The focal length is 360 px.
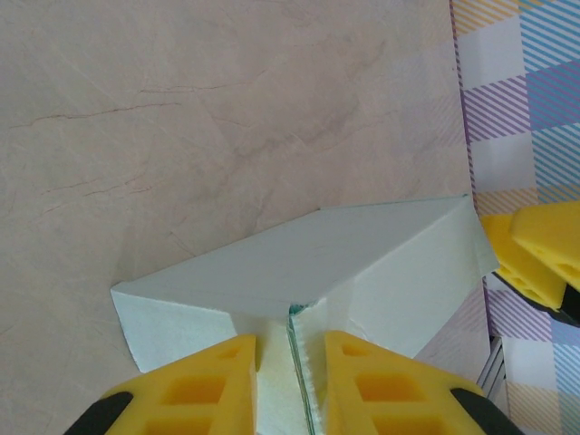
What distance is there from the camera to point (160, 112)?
171 mm

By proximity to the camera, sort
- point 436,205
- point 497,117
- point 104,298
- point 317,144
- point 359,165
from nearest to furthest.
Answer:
point 104,298
point 436,205
point 317,144
point 359,165
point 497,117

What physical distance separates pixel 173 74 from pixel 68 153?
2.61 inches

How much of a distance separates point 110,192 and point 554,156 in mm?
624

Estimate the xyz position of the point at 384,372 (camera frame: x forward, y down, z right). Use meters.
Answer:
(0.070, 0.030, 0.020)

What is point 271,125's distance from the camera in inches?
8.94

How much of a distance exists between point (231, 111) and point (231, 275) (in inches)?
4.36

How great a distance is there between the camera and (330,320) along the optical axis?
94mm

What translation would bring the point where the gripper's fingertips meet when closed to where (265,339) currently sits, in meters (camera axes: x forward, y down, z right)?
(-0.005, -0.005, -0.005)

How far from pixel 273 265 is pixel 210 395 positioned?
2.54 inches

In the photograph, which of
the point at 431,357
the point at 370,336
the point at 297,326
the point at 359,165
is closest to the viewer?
the point at 297,326

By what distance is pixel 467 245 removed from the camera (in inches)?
6.89

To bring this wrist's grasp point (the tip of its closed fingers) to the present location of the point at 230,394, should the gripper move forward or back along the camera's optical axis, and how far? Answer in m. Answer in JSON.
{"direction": "back", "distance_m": 0.031}

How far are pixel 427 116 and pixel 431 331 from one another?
35.0cm

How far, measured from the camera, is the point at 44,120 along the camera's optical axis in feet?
0.443

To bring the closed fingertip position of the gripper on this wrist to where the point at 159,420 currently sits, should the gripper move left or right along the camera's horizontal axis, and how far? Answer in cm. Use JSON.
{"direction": "left", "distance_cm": 2.1}

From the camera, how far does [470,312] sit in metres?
0.520

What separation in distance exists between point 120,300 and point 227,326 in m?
0.068

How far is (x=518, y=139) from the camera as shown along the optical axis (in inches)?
22.06

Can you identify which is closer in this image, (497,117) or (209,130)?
(209,130)

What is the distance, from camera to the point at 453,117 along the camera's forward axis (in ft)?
1.649

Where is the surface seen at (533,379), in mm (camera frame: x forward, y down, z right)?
(620, 283, 438)

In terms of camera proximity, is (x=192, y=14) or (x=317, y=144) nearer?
(x=192, y=14)

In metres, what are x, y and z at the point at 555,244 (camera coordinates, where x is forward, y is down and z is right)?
(0.151, 0.011, 0.116)

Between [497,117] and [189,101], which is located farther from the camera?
[497,117]

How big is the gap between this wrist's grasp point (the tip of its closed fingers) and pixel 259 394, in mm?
16

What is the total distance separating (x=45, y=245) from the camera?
0.437ft
